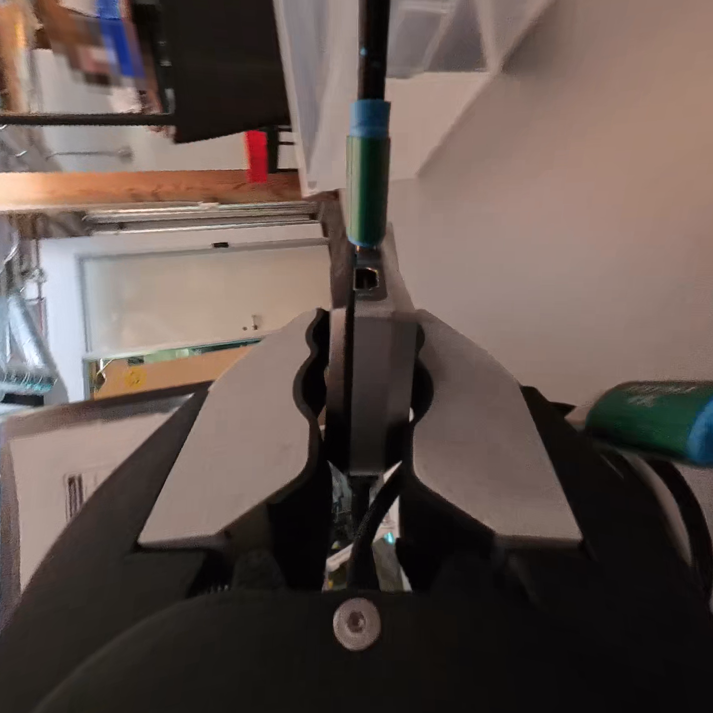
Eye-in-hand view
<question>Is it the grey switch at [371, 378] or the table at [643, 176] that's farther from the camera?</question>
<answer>The table.</answer>
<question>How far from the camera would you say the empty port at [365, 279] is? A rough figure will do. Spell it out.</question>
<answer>Ninety-one millimetres.</answer>
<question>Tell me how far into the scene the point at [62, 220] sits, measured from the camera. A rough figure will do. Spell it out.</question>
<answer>Three thousand eight hundred millimetres.</answer>
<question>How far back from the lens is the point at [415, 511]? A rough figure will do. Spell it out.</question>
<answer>Seventy-two millimetres.</answer>
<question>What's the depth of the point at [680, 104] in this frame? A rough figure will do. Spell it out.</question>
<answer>One hundred thirty-eight millimetres.</answer>
